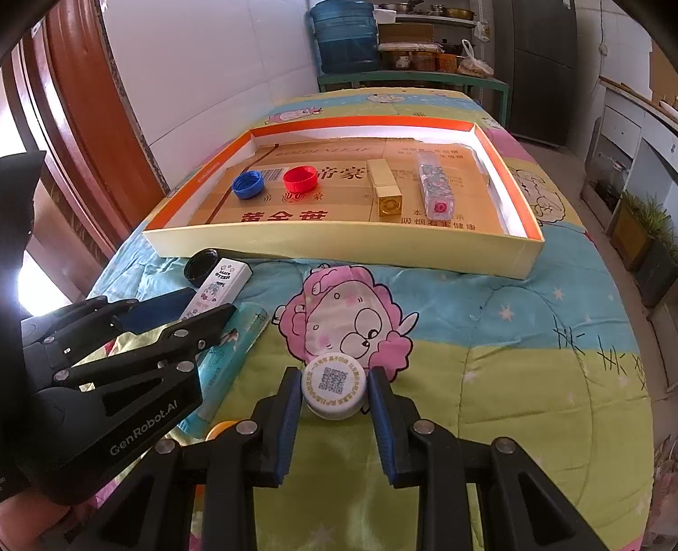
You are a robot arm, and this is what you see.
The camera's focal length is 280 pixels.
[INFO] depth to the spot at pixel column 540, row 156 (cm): 141.6
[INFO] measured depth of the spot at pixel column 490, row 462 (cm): 5.7
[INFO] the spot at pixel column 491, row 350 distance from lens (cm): 12.1
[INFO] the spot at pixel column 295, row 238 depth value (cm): 16.5
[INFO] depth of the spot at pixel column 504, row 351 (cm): 12.0
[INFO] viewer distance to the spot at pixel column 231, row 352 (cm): 13.2
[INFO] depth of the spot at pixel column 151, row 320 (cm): 13.7
